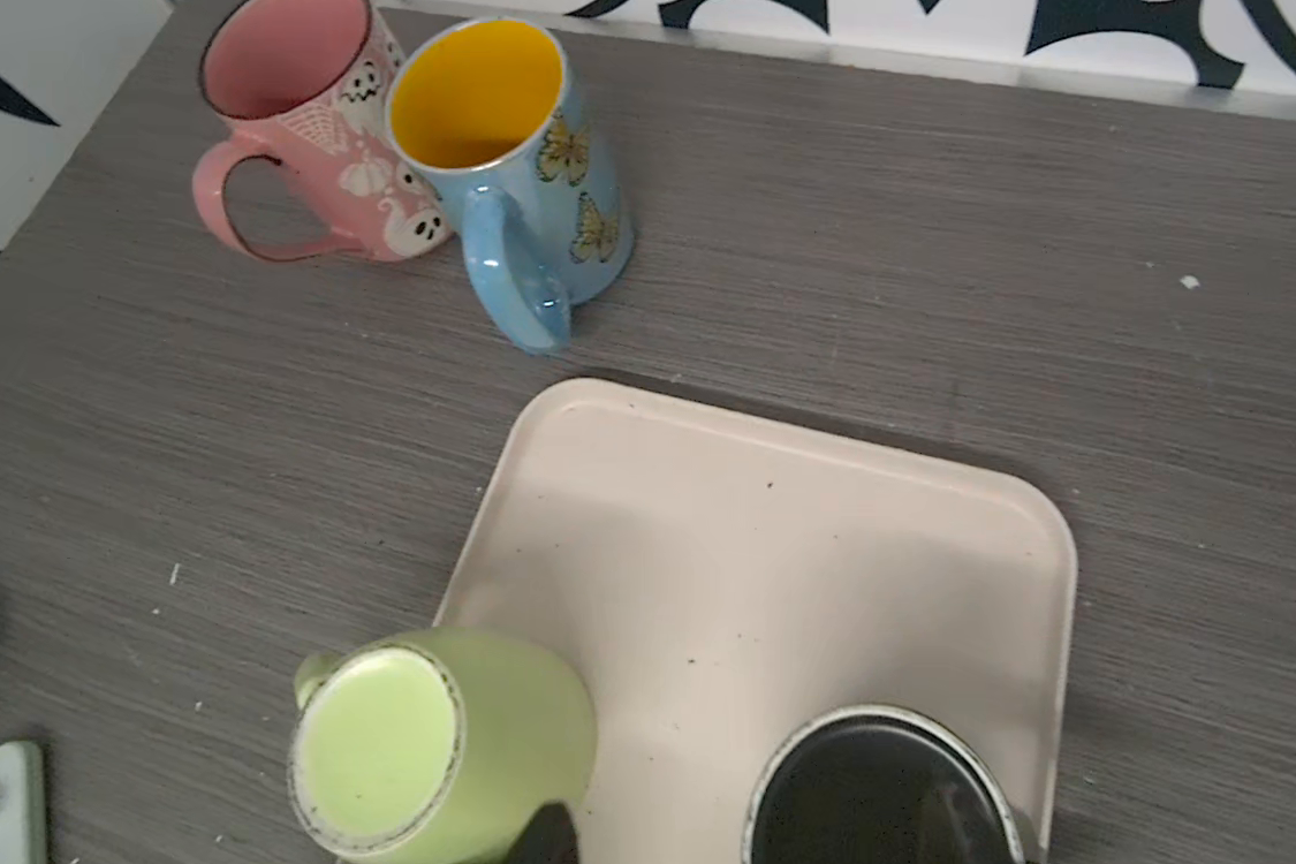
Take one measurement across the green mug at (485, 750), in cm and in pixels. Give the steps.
Real size ≈ 11.4 cm
Edges: (290, 750), (595, 750)
Size in the image = 595 - 290 = 305 px
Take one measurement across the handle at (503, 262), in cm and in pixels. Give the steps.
Real size ≈ 7.8 cm
Edges: (465, 194), (554, 351)
Size in the image = √((554 - 465)² + (351 - 194)²) = 180 px
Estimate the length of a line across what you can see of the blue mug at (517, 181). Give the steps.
Real size ≈ 7.7 cm
Edges: (451, 218), (601, 135)
Size in the image = √((601 - 451)² + (218 - 135)²) = 171 px
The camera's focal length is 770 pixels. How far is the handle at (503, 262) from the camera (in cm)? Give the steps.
Depth = focal length × real size / size in the image = 770 × 7.8 / 180 = 33.4 cm
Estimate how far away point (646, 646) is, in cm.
34.8
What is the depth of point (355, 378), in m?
0.429
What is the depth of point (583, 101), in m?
0.354
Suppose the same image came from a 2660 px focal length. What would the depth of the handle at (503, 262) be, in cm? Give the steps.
Depth = focal length × real size / size in the image = 2660 × 7.8 / 180 = 115.3 cm
